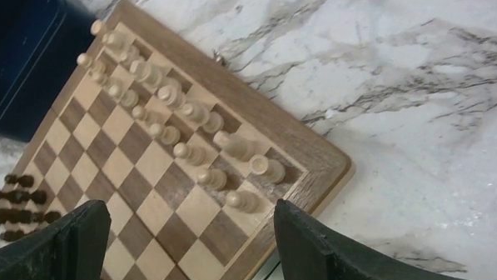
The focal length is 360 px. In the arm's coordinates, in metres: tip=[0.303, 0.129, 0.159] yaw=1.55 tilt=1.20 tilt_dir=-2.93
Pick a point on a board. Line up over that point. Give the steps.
Board: at (189, 246)
Going straight down, the gripper lands at: (295, 229)
Offset right in the image ≈ -0.077 m
Offset up in the image ≈ -0.011 m
Image right, in the arm's axes = (cos(yaw), sin(yaw)) = (cos(1.55), sin(1.55)) = (0.021, 1.000)
Image up, in the arm's axes = (-sin(yaw), cos(yaw)) = (-1.000, 0.021)
Move = offset right · image right + offset up · image up = -0.077 · (0.021, 1.000) + (-0.011) · (-1.000, 0.021) = (0.009, -0.077) m
Goal = tip + move = (0.303, 0.129) + (0.009, -0.077) = (0.312, 0.052) m
Distance to move = √(0.009² + (-0.077)²) = 0.078 m
Lined up already (within 0.02 m)? 0.078 ≥ 0.02, so no
